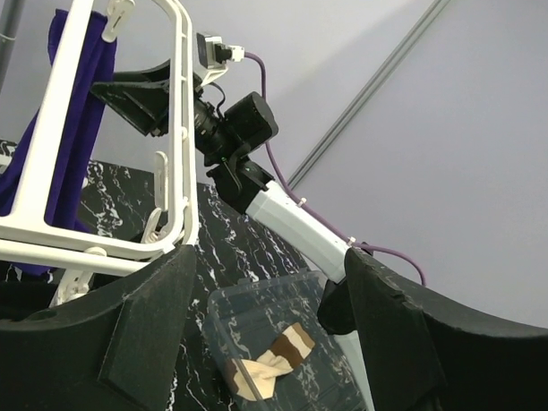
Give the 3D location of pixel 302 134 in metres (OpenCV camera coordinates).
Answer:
(0.091, -0.227, 1.127)

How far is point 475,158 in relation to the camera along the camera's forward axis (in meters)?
0.882

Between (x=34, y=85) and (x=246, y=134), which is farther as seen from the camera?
(x=34, y=85)

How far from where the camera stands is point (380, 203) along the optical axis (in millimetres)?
1039

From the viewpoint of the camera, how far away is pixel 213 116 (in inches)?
19.61

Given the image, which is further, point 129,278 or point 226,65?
point 226,65

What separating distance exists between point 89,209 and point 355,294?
71.4cm

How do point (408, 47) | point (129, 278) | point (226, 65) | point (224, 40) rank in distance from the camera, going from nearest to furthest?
point (129, 278) → point (226, 65) → point (224, 40) → point (408, 47)

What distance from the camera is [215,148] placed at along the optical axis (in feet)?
1.668

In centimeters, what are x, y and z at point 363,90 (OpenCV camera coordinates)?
(28.2, -36.0, 109.8)

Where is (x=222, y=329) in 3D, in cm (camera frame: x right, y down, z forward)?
(-9.5, 22.9, 63.5)

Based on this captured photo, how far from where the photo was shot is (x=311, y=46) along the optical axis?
2.942ft

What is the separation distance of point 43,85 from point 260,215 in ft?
1.684

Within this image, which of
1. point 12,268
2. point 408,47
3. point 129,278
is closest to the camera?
point 129,278

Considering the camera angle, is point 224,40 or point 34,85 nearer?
point 34,85

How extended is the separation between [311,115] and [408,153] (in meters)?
0.312

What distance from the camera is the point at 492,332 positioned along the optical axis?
59 mm

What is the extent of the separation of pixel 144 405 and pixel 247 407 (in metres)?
0.566

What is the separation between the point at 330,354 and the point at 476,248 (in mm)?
443

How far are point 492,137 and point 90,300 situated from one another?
993 millimetres

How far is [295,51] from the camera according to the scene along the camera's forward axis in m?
0.886

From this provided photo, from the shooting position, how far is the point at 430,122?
97.3 cm

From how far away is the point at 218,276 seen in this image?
2.642 ft
